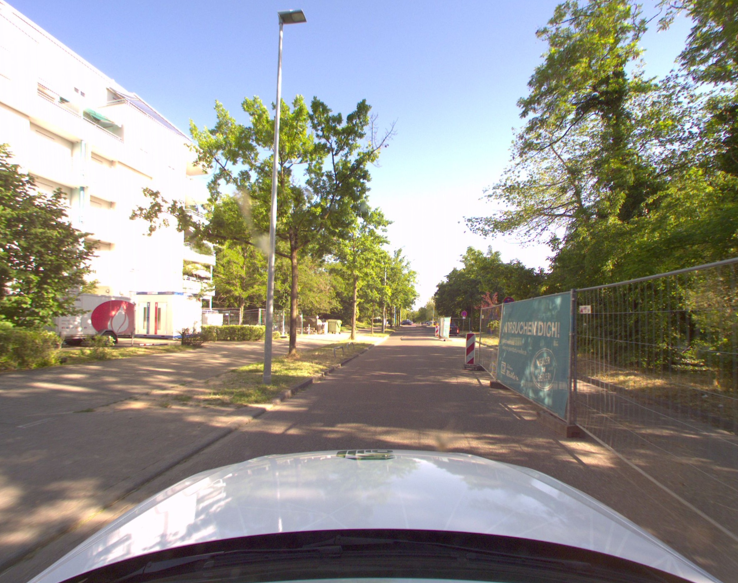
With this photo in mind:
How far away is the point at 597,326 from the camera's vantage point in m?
11.6

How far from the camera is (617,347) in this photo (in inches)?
448

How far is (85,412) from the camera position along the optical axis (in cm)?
502

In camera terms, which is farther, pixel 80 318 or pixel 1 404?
pixel 80 318

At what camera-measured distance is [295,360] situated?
1137 centimetres

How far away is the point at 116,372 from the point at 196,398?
3392 millimetres

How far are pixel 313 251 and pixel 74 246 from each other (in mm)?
16976

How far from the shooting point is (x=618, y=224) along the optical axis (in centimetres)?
979

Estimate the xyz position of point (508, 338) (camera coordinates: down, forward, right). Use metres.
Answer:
(1.01, 7.41, 2.96)

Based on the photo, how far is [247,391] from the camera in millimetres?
6773

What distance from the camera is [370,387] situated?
811 centimetres

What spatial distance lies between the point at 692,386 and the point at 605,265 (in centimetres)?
361

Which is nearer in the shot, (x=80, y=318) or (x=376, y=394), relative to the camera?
(x=376, y=394)

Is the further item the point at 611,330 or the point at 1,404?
the point at 611,330

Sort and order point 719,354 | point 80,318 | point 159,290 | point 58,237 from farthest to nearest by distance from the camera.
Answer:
point 159,290
point 80,318
point 58,237
point 719,354

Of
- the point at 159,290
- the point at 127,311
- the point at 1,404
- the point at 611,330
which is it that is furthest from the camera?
the point at 159,290

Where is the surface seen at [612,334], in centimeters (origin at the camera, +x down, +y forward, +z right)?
(135, 1084, 751)

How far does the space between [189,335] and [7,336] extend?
8.09 m

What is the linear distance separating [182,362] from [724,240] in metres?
13.2

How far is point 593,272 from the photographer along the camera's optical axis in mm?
10394

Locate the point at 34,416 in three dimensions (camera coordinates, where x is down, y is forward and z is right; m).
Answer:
(1.76, 4.67, -4.77)

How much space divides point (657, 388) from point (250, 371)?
9796 millimetres

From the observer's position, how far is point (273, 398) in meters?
6.61
